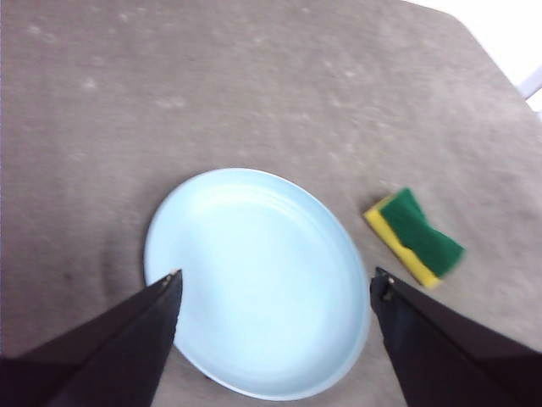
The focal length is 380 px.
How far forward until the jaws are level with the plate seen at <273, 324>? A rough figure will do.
17cm more.
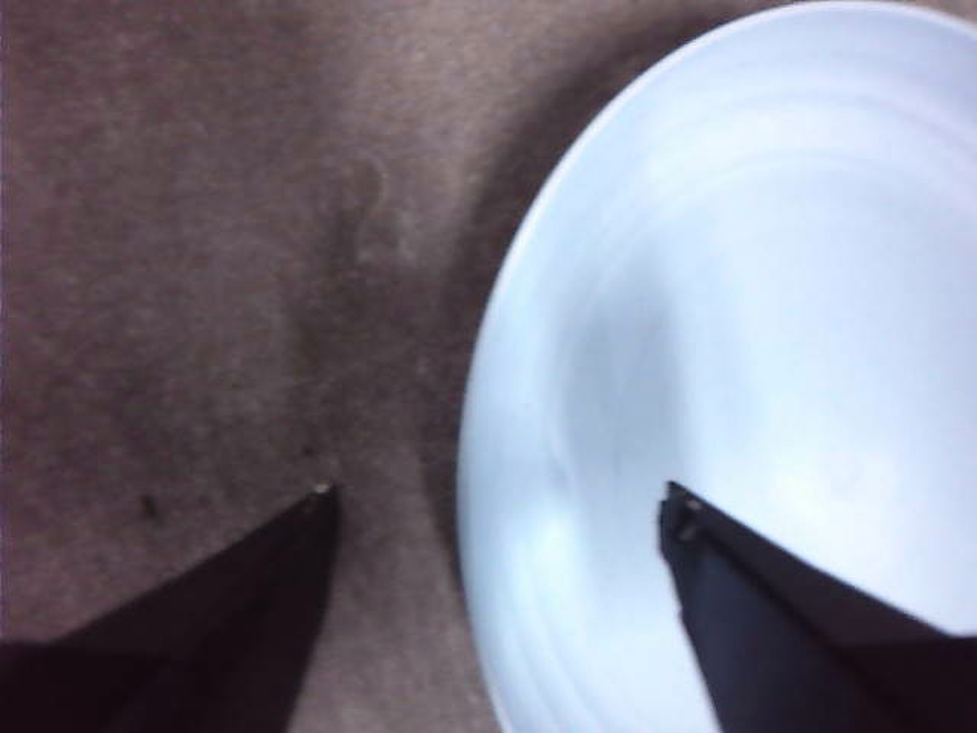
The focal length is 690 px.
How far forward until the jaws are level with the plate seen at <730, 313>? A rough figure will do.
5cm more.
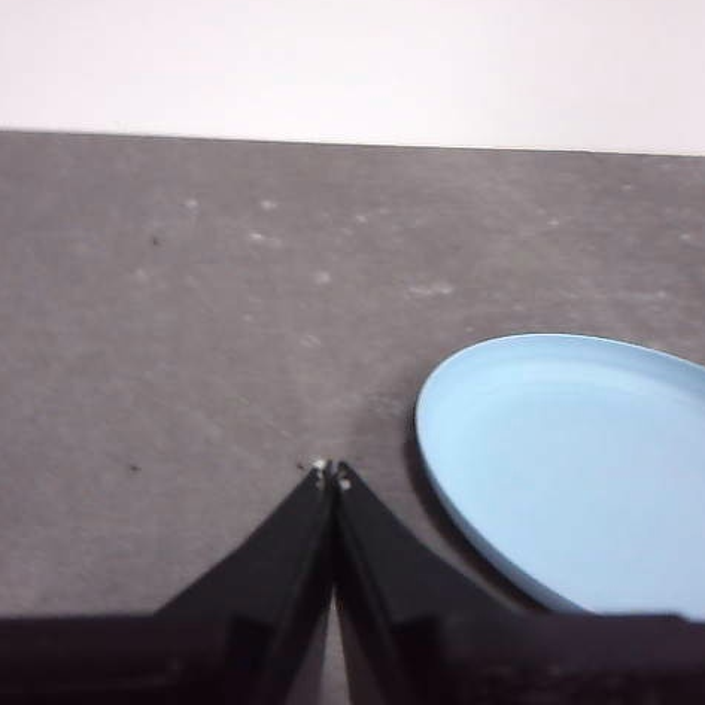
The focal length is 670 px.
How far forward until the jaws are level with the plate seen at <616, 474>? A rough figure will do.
18cm more.
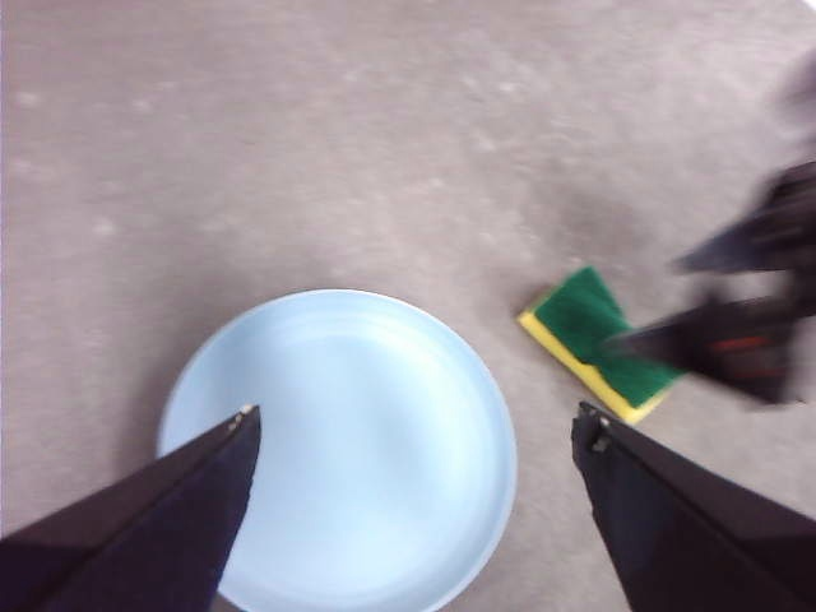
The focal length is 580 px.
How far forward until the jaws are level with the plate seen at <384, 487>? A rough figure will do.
18cm more.
